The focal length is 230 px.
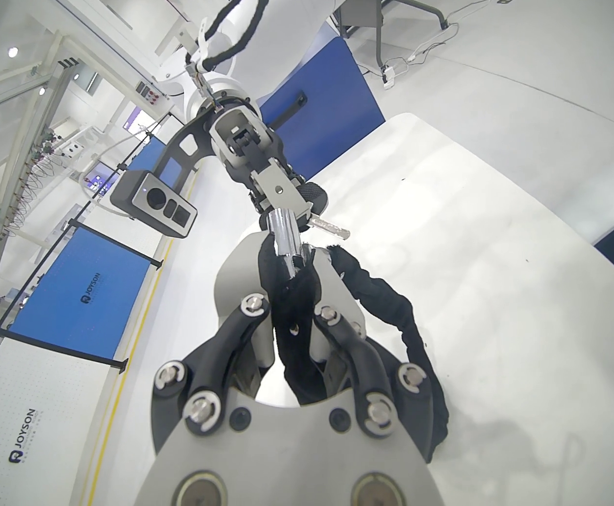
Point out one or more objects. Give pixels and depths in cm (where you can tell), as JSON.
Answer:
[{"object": "tabletop", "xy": [481, 247], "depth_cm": 31.1}, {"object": "key", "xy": [329, 229]}]

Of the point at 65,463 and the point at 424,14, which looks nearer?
the point at 65,463

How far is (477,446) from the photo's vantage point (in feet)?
0.701

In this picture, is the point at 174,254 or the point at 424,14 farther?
the point at 174,254

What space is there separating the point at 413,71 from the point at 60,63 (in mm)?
5467

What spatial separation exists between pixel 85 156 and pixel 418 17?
6.045m

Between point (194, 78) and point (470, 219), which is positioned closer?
point (194, 78)

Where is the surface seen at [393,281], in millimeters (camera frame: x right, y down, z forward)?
(132, 43, 362)

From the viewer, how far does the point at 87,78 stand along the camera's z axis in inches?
153.16

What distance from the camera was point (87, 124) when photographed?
14.314 ft

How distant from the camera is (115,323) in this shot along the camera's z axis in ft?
8.089

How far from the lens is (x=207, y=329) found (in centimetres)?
168.5

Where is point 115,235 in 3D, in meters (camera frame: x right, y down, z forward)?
(-2.562, -0.231, 2.898)

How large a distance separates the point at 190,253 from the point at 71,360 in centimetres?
153.7

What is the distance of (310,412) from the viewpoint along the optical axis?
0.060 meters

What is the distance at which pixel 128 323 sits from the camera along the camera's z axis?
2603mm

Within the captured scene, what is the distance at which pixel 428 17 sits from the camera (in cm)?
205.2

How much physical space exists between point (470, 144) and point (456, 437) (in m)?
1.332
